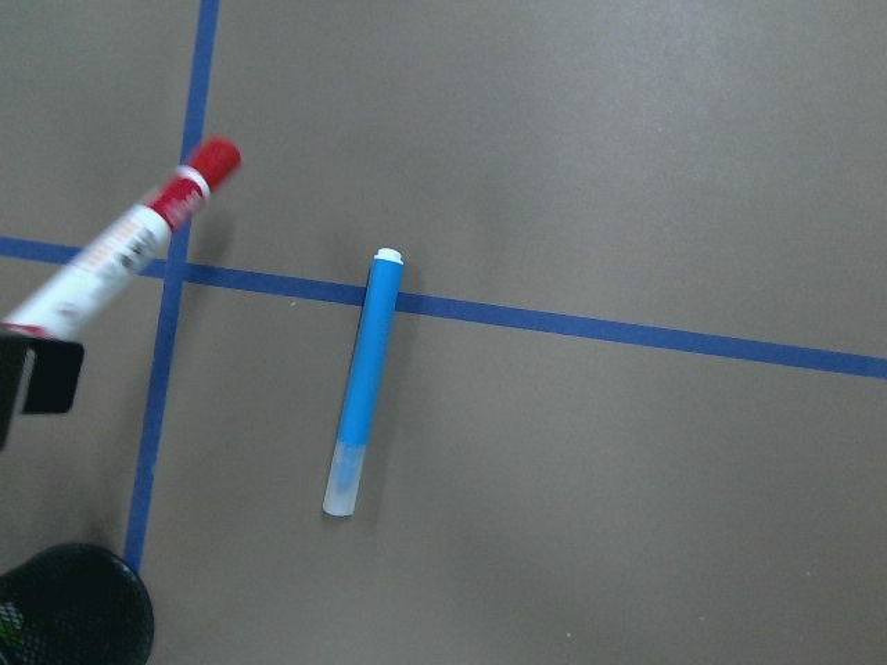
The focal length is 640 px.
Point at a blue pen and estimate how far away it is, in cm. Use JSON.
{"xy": [385, 270], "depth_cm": 31.6}
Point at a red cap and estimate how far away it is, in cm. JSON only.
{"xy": [214, 160], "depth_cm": 26.9}
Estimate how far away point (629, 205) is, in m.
0.32
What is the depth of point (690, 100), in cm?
32.4
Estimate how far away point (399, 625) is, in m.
0.33
